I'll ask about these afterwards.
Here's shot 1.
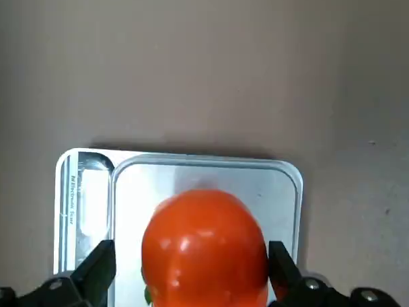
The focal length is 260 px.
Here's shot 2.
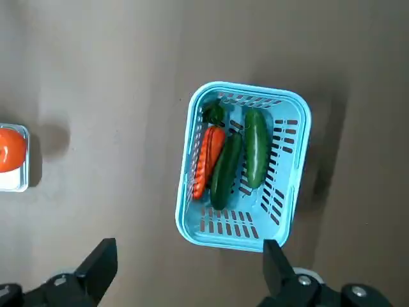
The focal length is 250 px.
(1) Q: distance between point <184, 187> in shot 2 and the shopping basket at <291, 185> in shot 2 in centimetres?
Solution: 18.3 centimeters
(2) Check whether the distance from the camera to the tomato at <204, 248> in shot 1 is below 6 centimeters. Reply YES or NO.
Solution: NO
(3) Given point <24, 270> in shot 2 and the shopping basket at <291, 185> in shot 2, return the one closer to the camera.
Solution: The shopping basket at <291, 185> in shot 2
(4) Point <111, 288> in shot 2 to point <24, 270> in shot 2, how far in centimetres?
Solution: 21.1 centimeters
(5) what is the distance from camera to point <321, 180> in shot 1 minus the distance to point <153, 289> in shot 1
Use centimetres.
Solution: 10.2 centimeters
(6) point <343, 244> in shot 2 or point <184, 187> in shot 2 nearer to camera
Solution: Point <184, 187> in shot 2
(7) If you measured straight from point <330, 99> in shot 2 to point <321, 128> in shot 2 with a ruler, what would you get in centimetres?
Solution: 6.6 centimeters
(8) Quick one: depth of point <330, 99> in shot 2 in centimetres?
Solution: 54.3 centimeters
